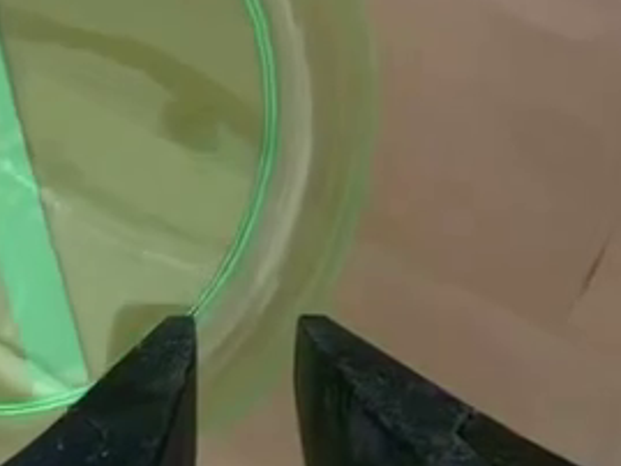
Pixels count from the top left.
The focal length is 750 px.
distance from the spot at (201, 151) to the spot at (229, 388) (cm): 4.5
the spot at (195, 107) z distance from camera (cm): 14.3
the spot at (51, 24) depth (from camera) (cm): 14.5
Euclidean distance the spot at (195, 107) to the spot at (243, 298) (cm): 3.8
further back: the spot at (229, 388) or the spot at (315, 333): spot at (229, 388)
